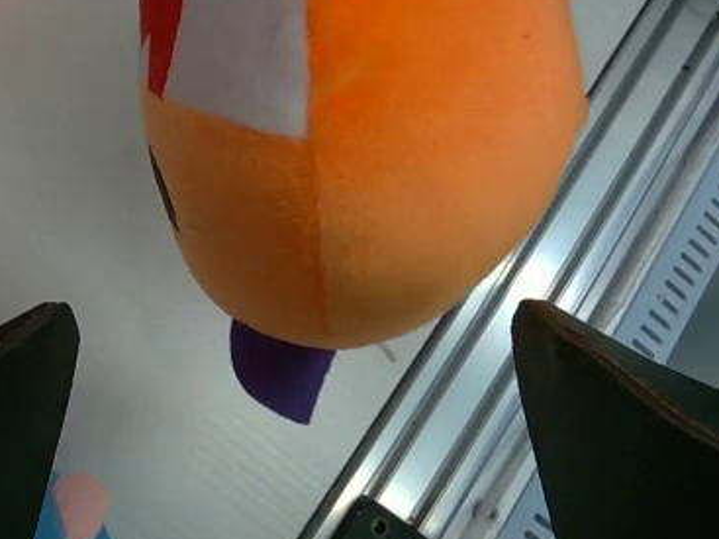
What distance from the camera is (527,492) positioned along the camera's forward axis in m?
0.446

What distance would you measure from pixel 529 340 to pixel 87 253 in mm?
285

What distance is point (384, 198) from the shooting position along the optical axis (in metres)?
0.135

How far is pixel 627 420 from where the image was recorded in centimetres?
10.2

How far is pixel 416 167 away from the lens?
13.5 cm

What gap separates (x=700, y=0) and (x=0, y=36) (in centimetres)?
44.1

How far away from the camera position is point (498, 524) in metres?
0.436

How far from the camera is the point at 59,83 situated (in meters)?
0.374

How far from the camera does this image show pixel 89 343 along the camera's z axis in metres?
0.371

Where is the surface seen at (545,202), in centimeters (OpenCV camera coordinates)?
(3.7, -1.4, 15.8)

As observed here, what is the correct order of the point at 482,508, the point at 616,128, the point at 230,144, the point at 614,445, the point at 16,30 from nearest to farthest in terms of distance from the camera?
the point at 614,445, the point at 230,144, the point at 16,30, the point at 482,508, the point at 616,128

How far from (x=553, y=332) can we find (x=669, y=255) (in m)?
0.397

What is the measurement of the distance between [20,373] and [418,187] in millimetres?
73

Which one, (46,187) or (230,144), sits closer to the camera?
(230,144)

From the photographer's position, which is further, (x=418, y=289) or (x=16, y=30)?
(x=16, y=30)

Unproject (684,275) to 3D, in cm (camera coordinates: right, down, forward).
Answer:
(20.1, 0.3, 49.6)

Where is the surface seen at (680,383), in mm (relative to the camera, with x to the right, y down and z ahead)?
(42, 15, 105)

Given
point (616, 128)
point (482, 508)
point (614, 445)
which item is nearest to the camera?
point (614, 445)

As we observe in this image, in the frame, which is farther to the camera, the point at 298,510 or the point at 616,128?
the point at 616,128

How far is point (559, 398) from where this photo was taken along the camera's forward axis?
5.03 inches

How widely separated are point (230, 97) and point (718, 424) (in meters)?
0.092

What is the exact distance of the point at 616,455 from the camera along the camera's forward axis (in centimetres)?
10.7

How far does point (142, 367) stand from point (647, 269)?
30.8 cm
